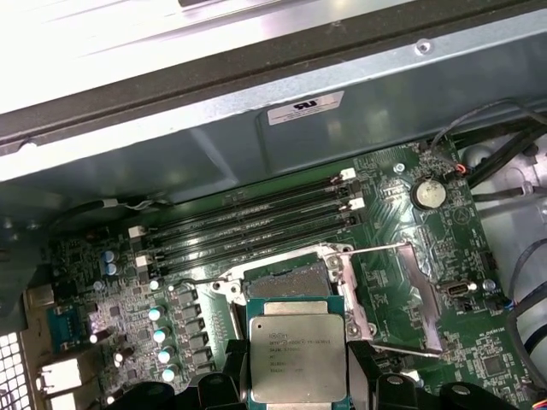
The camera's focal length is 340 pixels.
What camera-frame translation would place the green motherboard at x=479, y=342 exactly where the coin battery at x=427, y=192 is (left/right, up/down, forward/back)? Left by 1.3 inches; up by 4.0 inches; forward by 0.2 inches
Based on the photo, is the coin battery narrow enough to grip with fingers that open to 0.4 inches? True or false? False
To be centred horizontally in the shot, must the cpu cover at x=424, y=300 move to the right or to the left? Left
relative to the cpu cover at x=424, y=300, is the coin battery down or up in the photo Up
